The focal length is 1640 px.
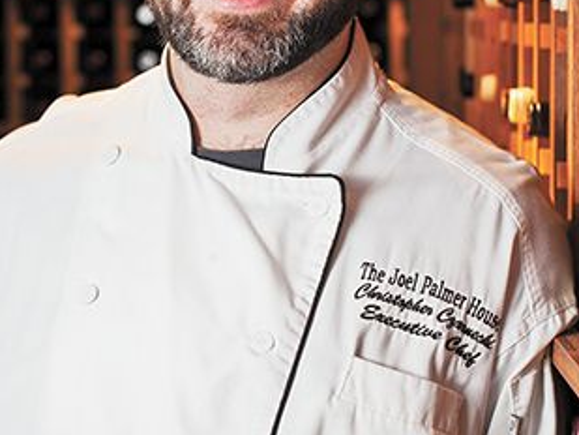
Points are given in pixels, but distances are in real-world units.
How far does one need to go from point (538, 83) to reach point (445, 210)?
1.28 ft

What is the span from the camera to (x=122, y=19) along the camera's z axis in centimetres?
500

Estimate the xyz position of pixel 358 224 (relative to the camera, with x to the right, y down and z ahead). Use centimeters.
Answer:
(6, 1, 149)

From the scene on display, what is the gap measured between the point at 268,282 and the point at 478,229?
20cm

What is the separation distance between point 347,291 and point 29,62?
147 inches

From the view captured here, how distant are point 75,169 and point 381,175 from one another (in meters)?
0.31

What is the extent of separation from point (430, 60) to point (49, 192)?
168cm

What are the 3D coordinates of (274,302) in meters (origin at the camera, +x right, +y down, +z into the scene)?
(-0.01, 0.07, 1.44)

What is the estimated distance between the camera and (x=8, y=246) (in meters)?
1.60

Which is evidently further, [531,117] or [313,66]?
[531,117]

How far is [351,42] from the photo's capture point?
157cm

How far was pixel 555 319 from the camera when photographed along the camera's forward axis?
1515 mm

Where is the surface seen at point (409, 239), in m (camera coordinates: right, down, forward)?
(0.11, 0.02, 1.48)

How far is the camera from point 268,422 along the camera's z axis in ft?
4.65

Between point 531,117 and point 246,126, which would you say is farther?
point 531,117

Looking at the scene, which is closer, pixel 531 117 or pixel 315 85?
pixel 315 85

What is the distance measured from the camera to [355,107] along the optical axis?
5.09 feet

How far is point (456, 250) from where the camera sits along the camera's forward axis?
4.85ft

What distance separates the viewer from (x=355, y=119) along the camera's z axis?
5.07ft

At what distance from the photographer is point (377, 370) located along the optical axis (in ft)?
4.70

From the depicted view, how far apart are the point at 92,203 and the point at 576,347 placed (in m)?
0.47
